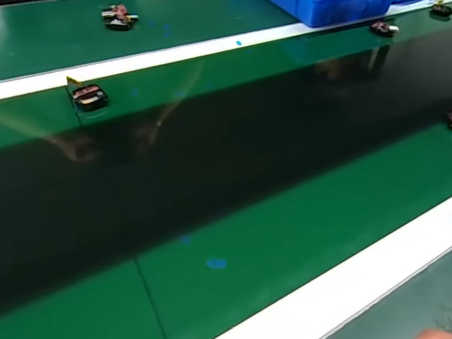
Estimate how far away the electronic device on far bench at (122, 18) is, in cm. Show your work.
Edges: (101, 16), (138, 16)
Actual size ≈ 7.1 cm
Apparent size = 138 − 101 = 37 px
Focal length ≈ 350 px
Distance from the camera = focal length × actual size / apparent size = 350 × 7.1 / 37 = 67.2 cm
